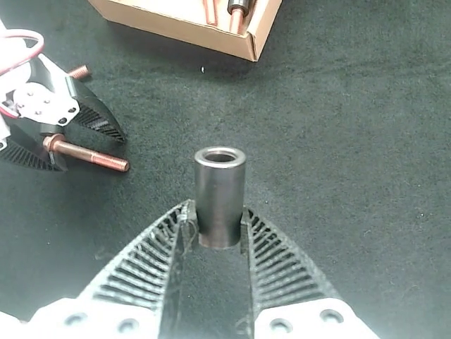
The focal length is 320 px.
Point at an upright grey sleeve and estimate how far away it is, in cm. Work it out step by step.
Position in the image: (219, 194)
Opposite edges: (220, 147), (220, 248)
Size in pixels = 248 - 147 = 101 px
Physical size ≈ 4.0 cm
Depth = focal length · physical size / size in pixels = 320 · 4.0 / 101 = 12.7 cm
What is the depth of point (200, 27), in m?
0.24
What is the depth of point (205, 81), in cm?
27.6
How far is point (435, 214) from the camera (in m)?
0.22
